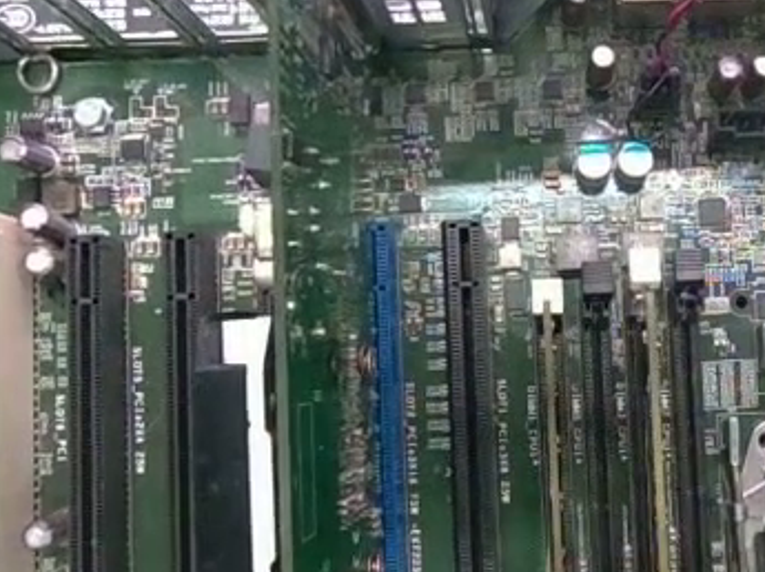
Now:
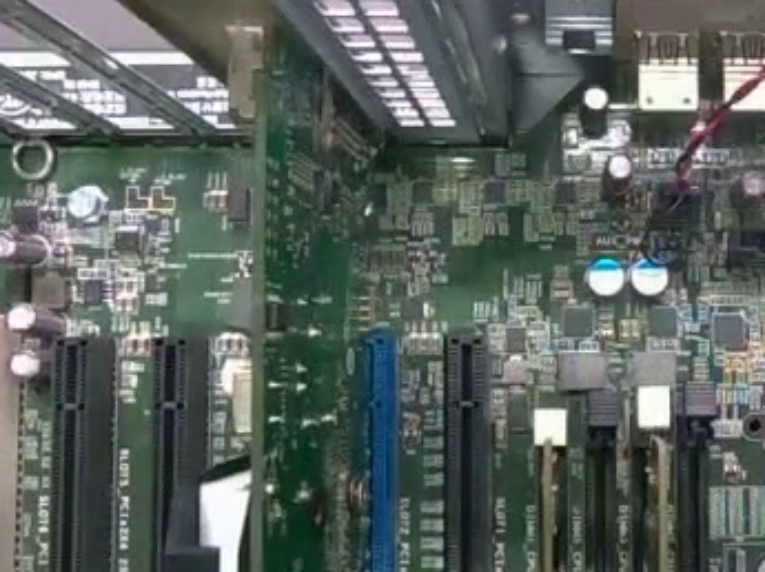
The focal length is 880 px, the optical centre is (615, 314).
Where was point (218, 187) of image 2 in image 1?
[219, 94]
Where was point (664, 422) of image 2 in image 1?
[657, 281]
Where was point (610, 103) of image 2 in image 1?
[591, 0]
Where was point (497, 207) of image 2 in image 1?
[488, 104]
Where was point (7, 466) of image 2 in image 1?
[25, 362]
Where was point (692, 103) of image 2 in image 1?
out of view
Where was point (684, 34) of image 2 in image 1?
out of view
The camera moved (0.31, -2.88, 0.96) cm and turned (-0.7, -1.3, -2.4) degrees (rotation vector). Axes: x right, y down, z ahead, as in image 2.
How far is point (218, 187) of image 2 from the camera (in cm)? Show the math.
In image 1: (219, 94)
Lens distortion: small
Without the rotation = (219, 94) rotated by (0.7, 1.3, 2.4) degrees = (251, 69)
Shift in y = 69 - 187 = -118 px
Pixels from centre = 69 - 314 = -245 px
Depth = (focal length * move down - pixels from centre * move ahead) / shift = (880 * (-2.88) - (-245) * 0.96) / (-118) = (-2534.4 - (-235.2)) / (-118) = -2299.2 / (-118) = 19.5 cm
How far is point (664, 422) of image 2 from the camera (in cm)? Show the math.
In image 1: (657, 281)
Lens distortion: small
Without the rotation = (657, 281) rotated by (0.7, 1.3, 2.4) degrees = (679, 272)
Shift in y = 272 - 422 = -150 px
Pixels from centre = 272 - 314 = -42 px
Depth = (focal length * move down - pixels from centre * move ahead) / shift = (880 * (-2.88) - (-42) * 0.96) / (-150) = (-2534.4 - (-40.32)) / (-150) = -2494.08 / (-150) = 16.6 cm
